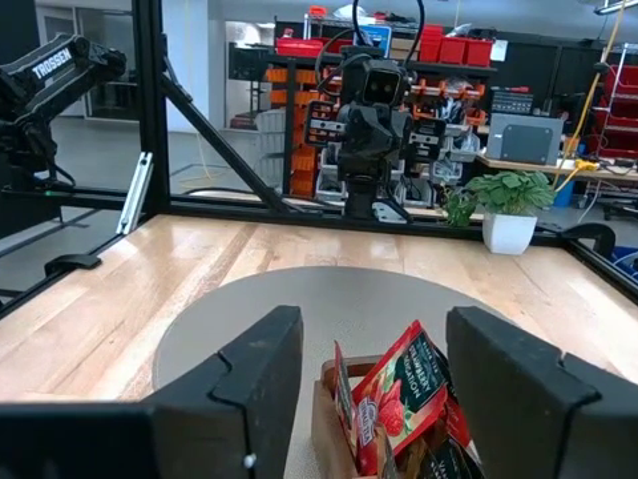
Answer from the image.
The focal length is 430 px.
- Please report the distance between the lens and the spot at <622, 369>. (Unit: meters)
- Judging by eye, the spot at <622, 369> is 0.411m from the camera.
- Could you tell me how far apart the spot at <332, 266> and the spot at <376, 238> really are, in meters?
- The vector from the spot at <332, 266> to the spot at <376, 238> has a length of 0.152m.
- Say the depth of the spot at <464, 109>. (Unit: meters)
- From the lens, the spot at <464, 109> is about 2.143m away.
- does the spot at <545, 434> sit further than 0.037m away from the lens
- yes
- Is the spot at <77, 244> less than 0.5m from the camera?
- no
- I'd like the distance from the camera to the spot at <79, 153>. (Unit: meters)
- The range from the camera to the spot at <79, 153> is 3.728m.
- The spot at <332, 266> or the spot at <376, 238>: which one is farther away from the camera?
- In this photo, of the spot at <332, 266> and the spot at <376, 238>, the more distant one is the spot at <376, 238>.
